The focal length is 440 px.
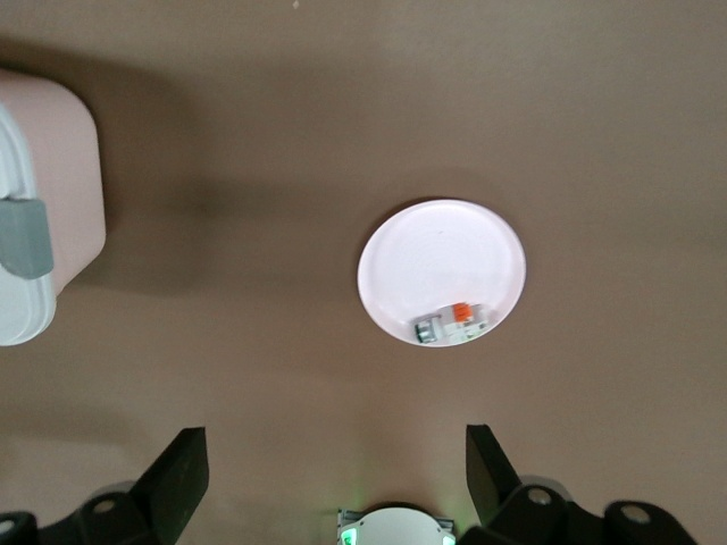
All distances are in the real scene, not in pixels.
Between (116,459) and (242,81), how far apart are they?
601 mm

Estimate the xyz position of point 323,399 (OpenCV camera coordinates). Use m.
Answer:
(-0.058, 0.171, 0.601)

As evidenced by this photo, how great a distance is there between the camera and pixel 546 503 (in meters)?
0.10

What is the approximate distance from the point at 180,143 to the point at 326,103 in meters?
0.16

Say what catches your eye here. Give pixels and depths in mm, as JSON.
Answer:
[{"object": "pink plate", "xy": [443, 261], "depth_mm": 498}]

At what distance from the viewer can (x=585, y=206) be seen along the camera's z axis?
464mm

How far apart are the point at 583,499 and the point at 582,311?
347 millimetres

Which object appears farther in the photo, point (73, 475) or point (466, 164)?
point (73, 475)

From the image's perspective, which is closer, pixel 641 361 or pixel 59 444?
pixel 641 361

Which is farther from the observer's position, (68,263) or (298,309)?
(298,309)

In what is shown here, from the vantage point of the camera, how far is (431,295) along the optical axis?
51.9cm

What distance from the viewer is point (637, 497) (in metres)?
0.67

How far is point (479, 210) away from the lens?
46.1 centimetres

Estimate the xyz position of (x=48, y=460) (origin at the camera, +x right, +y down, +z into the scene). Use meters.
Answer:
(-0.499, 0.293, 0.684)

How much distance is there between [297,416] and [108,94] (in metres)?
0.45

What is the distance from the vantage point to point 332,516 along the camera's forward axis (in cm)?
71.6

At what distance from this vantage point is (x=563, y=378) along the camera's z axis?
0.57m

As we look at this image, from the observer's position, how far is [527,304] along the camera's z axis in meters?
0.52
